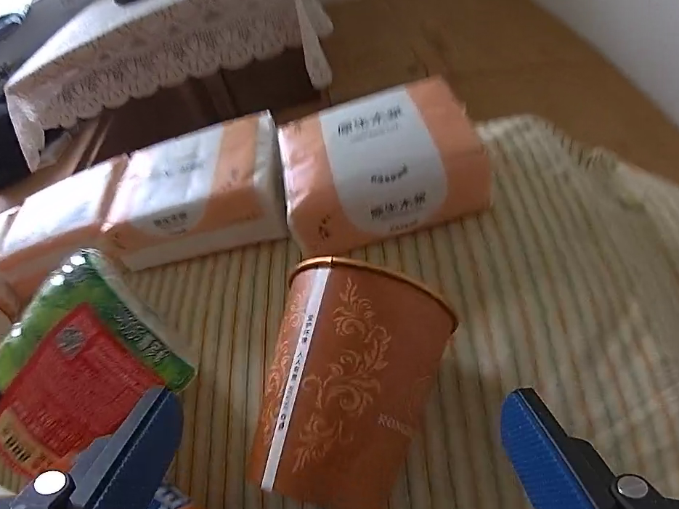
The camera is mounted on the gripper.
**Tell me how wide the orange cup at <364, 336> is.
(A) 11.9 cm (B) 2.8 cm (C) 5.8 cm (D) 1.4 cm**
C

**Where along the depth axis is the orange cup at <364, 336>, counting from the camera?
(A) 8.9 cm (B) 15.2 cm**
B

